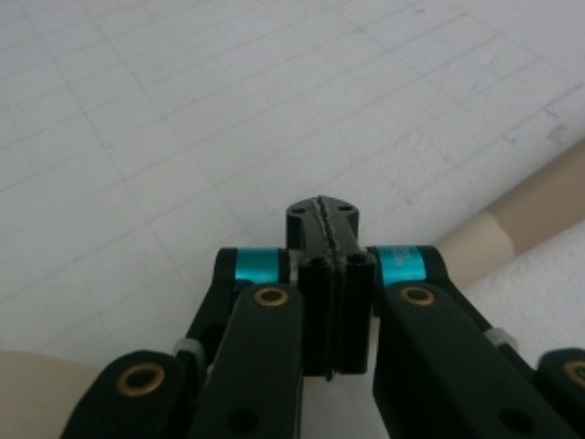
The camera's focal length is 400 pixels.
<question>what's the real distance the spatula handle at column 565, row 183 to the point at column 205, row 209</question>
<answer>11.0 cm.</answer>
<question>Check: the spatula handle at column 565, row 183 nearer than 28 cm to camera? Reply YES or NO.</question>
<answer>YES.</answer>
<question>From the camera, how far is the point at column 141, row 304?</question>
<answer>10.9 cm.</answer>
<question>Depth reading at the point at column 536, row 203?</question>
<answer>12.0 cm.</answer>
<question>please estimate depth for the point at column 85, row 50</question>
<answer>16.8 cm.</answer>
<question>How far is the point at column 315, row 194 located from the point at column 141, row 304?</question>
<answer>6.2 cm.</answer>
